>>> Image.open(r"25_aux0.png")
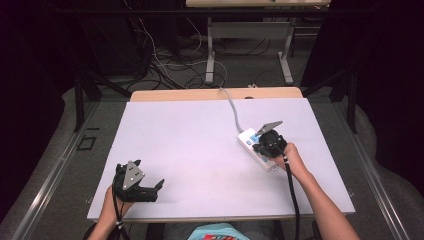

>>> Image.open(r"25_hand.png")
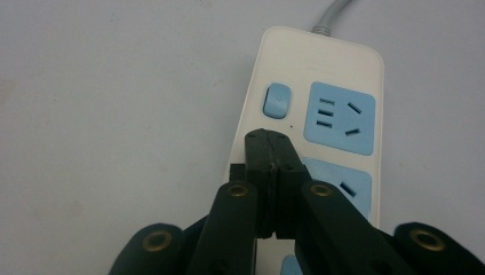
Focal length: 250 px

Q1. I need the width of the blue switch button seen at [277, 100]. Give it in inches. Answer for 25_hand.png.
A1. 0.4

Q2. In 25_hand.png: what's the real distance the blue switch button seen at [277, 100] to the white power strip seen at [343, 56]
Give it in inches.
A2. 1.9

